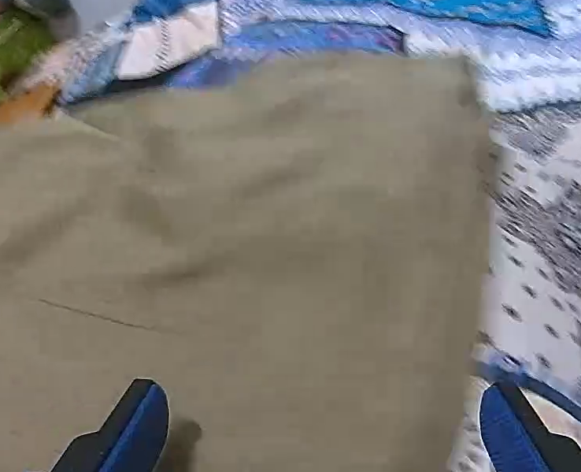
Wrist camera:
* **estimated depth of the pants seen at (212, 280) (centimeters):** 17
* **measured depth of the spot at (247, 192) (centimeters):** 20
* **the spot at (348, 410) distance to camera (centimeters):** 13
